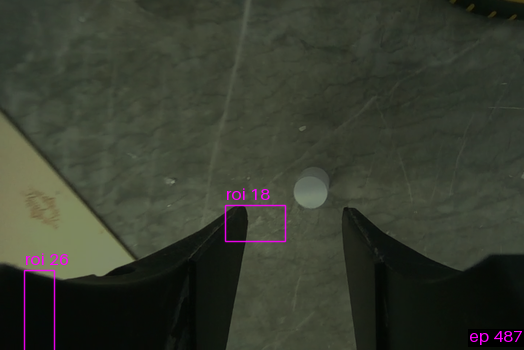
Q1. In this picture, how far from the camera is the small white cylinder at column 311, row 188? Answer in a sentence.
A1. Measured from the camera, the small white cylinder at column 311, row 188 is 18.1 centimetres away.

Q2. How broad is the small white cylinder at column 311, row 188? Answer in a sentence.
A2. The small white cylinder at column 311, row 188 measures 2.0 centimetres across.

